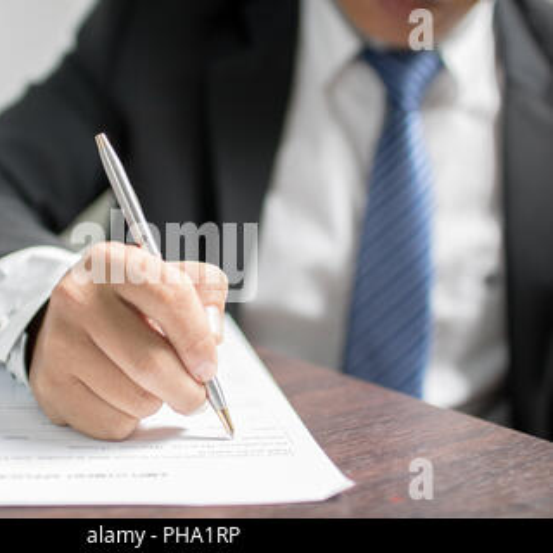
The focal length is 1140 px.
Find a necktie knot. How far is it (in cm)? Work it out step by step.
Position in the image: (405, 75)
Edge pixels: (362, 56), (429, 83)
Size in pixels = sqrt((429 - 362)^2 + (83 - 56)^2) = 72 px
Physical size: about 5.1 cm
Distance from the camera = focal length * physical size / size in pixels = 1140 * 5.1 / 72 = 80.8 cm
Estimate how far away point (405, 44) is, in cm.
79.9
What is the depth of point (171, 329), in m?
0.522
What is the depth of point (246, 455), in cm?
52.3
